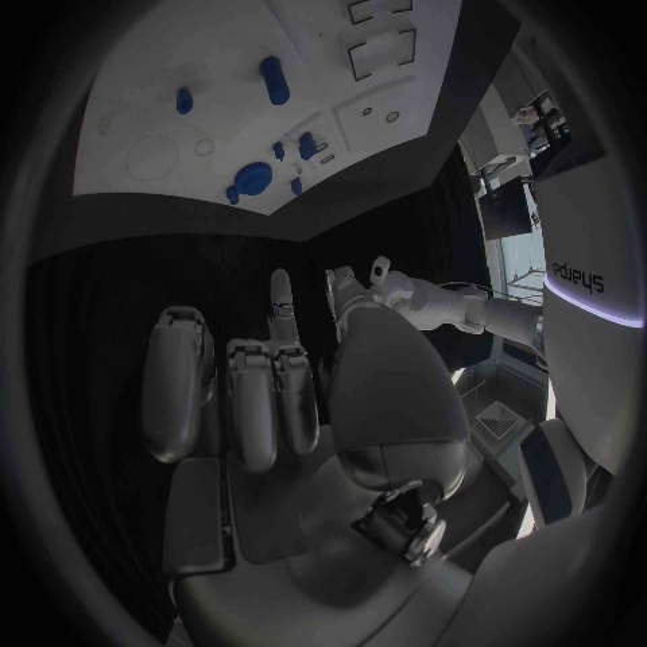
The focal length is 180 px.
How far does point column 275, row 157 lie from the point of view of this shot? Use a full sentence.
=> Judging by eye, point column 275, row 157 is 21.0 centimetres from the camera.
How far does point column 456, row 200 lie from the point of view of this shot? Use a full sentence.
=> Judging by eye, point column 456, row 200 is 99.6 centimetres from the camera.
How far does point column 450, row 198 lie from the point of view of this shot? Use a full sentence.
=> Judging by eye, point column 450, row 198 is 101.0 centimetres from the camera.
